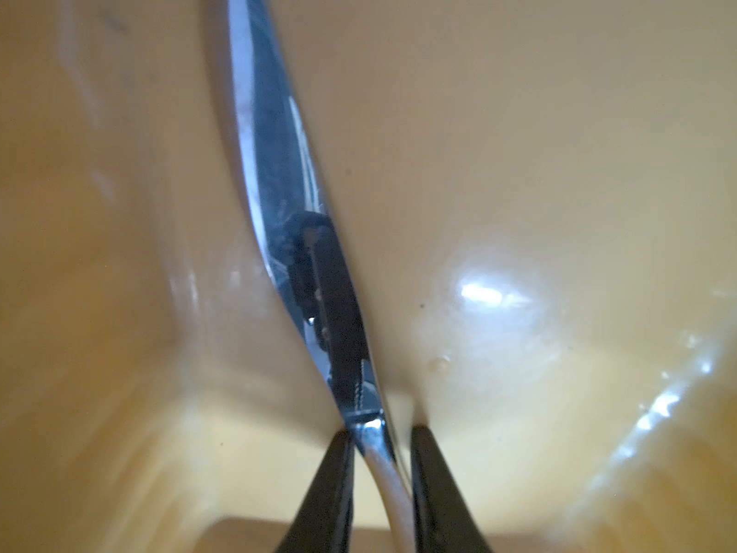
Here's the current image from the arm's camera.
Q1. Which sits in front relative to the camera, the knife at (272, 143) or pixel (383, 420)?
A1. knife at (272, 143)

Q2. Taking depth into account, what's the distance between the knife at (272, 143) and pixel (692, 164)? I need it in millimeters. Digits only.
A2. 76

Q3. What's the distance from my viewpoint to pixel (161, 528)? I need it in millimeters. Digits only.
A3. 93

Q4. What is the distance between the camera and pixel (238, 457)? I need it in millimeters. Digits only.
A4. 98

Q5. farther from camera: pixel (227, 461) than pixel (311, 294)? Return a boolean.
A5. True

